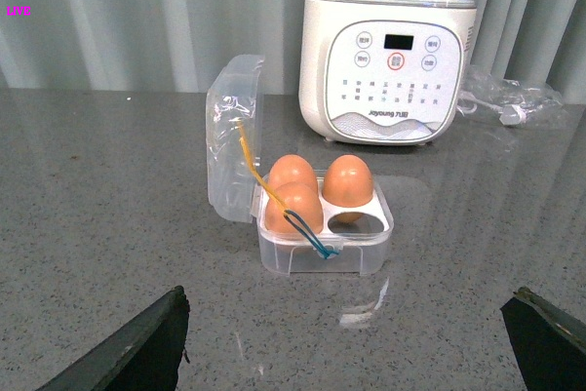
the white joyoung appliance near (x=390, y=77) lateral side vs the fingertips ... Right
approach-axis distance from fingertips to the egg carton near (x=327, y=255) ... 144 mm
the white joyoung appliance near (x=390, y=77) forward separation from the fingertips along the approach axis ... 377 mm
